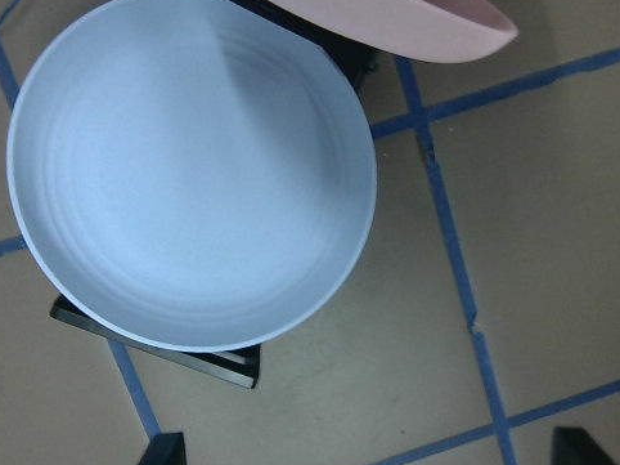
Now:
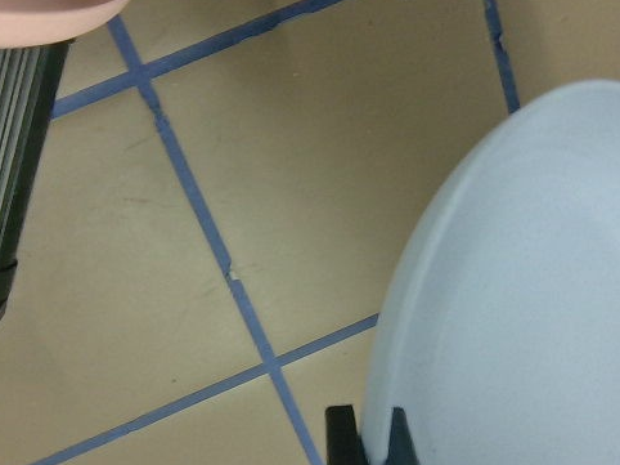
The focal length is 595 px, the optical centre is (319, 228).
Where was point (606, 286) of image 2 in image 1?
out of view
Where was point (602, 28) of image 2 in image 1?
out of view
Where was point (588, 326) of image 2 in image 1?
out of view
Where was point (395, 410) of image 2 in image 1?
on the gripper
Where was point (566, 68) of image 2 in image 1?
out of view
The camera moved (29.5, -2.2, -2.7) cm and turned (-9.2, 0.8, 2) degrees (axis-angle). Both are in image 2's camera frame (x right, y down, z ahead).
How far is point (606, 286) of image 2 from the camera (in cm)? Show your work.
Same point in image 1: out of view, so can't triangulate
Depth ≈ 21.7 cm
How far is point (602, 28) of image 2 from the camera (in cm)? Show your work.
Same point in image 1: out of view, so can't triangulate
Depth ≈ 43.3 cm
